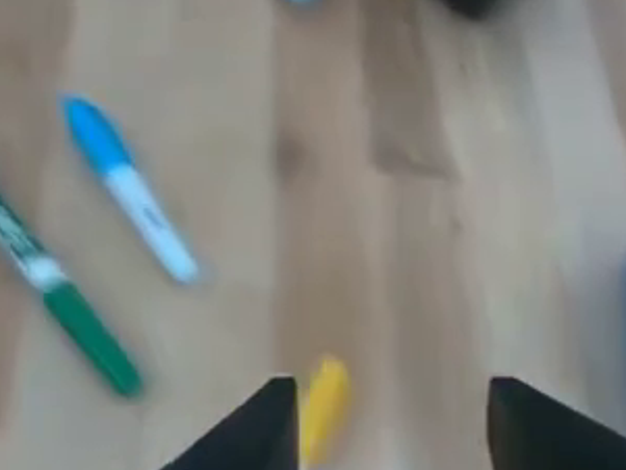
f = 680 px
> how far away is point (456, 219) from the camera in this shot
(A) 28.9 cm
(B) 43.0 cm
A
> Point (408, 200) is less than 60 cm from camera, true?
(A) No
(B) Yes
B
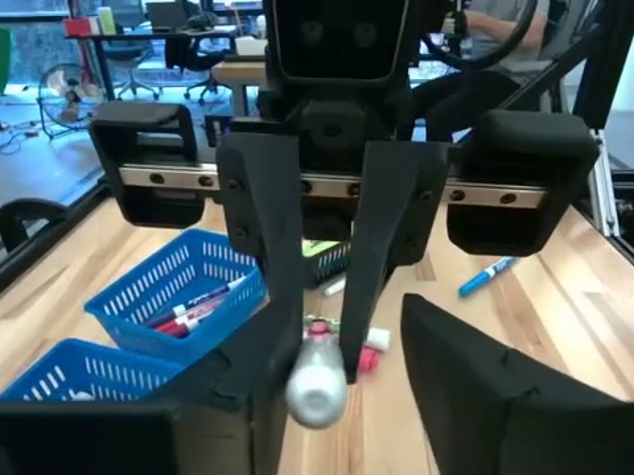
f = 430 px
> how far away is point (149, 127) from the camera in this shot
(A) 15.5 cm
(B) 32.6 cm
(C) 68.4 cm
(D) 7.4 cm
A
> Point (605, 69) is less than 22 cm from camera, true?
(A) Yes
(B) No
B
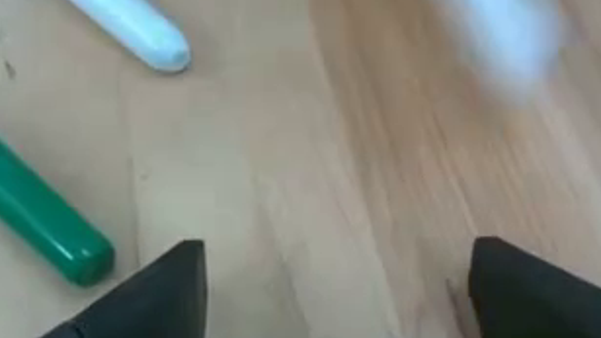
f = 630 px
> how far away is point (361, 69) from the camera in this shot
(A) 6.7 cm
(B) 13.6 cm
B
> Point (38, 190) is less than 18 cm from camera, true?
(A) Yes
(B) No
A
